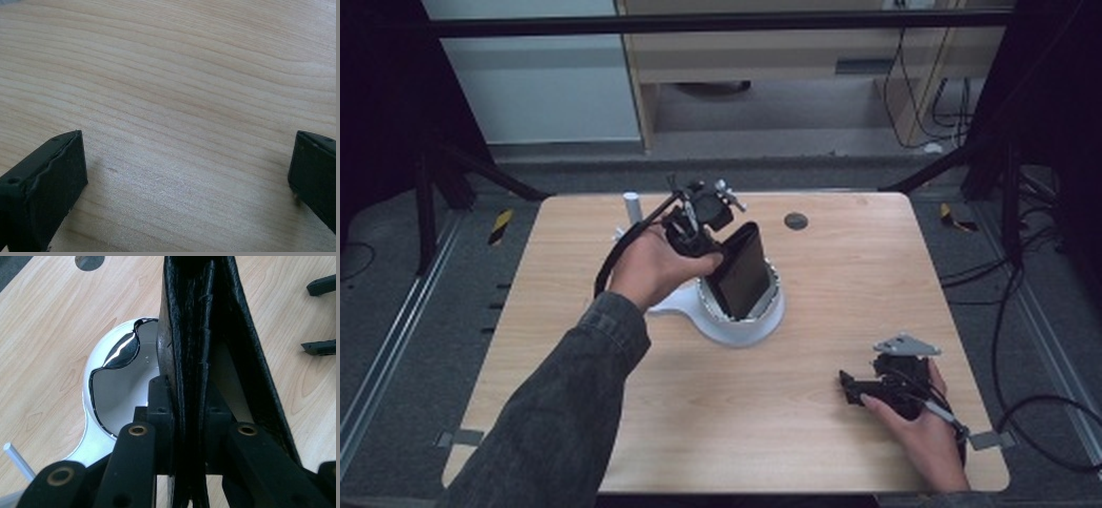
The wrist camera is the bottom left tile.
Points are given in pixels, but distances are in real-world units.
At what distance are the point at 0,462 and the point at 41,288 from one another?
0.26 metres

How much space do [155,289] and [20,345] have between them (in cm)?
21.9

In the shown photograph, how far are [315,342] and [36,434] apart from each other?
15.00 inches

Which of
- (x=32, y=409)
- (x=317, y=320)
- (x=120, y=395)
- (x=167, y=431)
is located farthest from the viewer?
(x=317, y=320)

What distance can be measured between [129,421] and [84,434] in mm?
63

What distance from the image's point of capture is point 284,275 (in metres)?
0.35

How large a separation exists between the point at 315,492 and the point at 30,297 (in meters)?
0.42

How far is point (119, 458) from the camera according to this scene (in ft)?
0.20

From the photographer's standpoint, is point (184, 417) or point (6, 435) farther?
point (6, 435)

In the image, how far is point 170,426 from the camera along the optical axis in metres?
0.08

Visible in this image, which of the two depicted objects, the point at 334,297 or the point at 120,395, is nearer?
the point at 120,395

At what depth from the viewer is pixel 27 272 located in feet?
1.17

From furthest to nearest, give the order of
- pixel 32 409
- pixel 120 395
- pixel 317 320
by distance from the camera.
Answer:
pixel 317 320 → pixel 32 409 → pixel 120 395

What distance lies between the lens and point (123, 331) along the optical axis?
203 mm

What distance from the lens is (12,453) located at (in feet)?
0.61

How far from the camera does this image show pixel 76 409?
0.30 metres

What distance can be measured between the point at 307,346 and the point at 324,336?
0.05 m

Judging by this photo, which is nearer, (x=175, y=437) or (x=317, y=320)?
(x=175, y=437)

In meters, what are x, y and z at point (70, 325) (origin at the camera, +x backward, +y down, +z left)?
(-0.333, -0.085, 0.147)

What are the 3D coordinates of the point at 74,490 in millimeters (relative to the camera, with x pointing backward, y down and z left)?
(-54, 26, 23)

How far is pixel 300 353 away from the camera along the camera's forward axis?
1.046 feet

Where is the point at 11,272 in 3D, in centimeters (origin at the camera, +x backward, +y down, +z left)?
(-104.5, -52.9, 75.6)

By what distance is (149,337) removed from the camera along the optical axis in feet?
0.78
